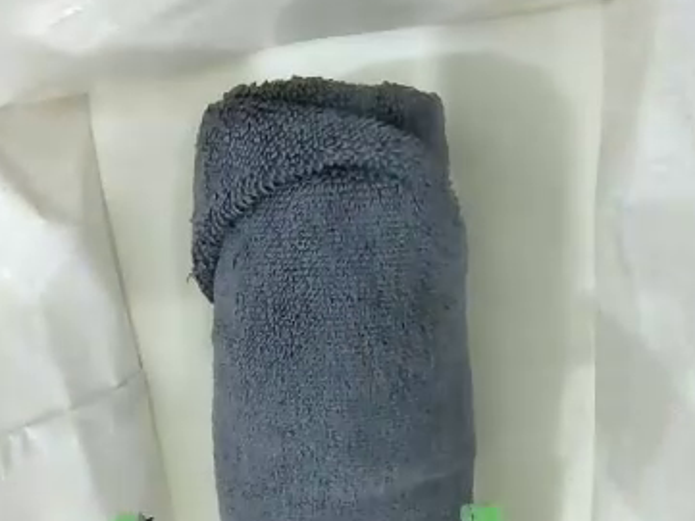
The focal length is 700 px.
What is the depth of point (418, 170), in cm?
16.9
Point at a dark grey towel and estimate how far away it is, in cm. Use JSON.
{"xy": [335, 435], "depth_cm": 18.3}
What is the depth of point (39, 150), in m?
0.229
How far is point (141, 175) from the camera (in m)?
0.258
